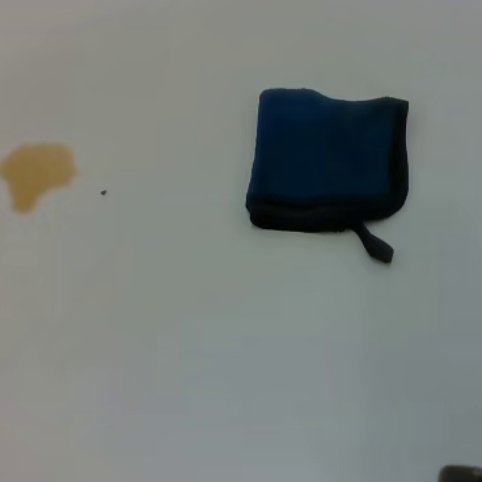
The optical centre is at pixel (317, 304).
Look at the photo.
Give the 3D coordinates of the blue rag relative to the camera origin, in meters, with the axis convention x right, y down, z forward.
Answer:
(0.007, -0.102, 0.566)
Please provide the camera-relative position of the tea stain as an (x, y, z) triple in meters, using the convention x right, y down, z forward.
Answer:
(-0.205, -0.094, 0.582)
